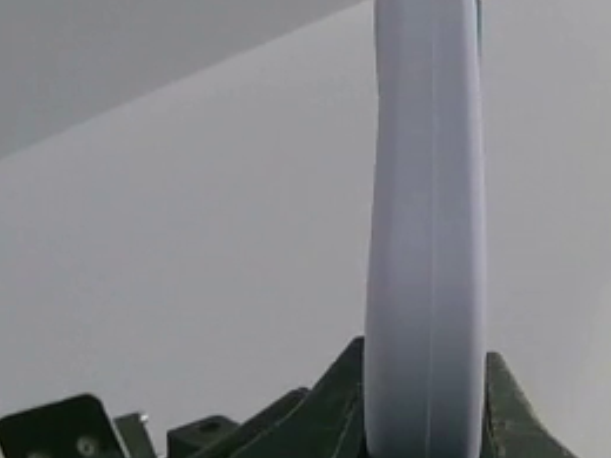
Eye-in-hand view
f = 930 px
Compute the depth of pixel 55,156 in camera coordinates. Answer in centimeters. 94.0
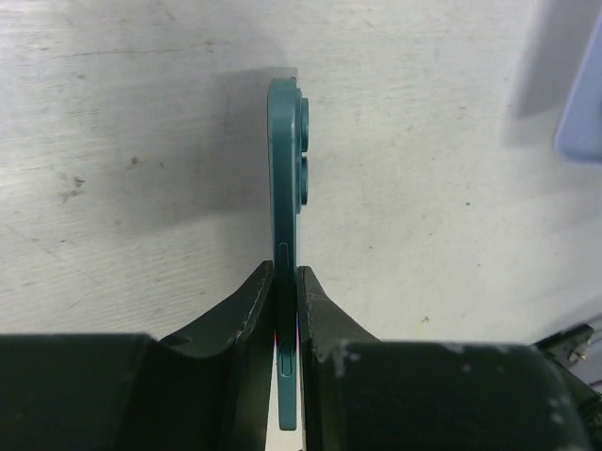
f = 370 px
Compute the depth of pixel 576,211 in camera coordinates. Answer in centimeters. 31.9
